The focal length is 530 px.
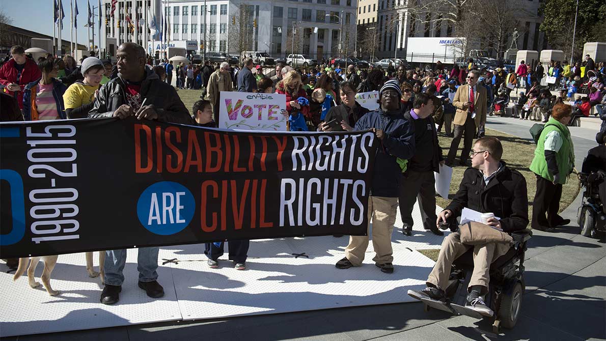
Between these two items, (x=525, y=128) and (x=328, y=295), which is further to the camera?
(x=525, y=128)

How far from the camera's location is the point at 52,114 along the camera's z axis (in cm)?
719

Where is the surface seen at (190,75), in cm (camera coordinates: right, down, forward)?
(-729, -617, 3397)

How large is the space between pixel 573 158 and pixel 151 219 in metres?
6.09

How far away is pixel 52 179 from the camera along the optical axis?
4137mm

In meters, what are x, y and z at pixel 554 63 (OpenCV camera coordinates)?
(16.13, -6.85, 33.75)

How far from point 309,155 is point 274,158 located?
35 cm

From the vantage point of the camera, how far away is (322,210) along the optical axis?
5.09 metres

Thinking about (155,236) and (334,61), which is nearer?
(155,236)

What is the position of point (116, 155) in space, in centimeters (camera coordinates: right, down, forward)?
(-153, -12, 432)

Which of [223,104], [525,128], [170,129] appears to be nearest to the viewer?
[170,129]

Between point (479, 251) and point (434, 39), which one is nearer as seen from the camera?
point (479, 251)

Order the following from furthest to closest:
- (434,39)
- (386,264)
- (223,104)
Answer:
1. (434,39)
2. (223,104)
3. (386,264)

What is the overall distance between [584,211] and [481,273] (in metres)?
4.10

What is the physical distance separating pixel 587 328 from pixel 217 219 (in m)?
3.49

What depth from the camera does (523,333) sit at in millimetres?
4613

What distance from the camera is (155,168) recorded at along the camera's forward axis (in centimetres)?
445

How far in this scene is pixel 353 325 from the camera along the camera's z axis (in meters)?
4.63

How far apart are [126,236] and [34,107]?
12.4ft

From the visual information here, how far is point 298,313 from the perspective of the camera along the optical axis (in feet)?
15.8

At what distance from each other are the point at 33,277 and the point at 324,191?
286 cm

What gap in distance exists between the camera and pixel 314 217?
199 inches

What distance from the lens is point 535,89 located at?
2370cm
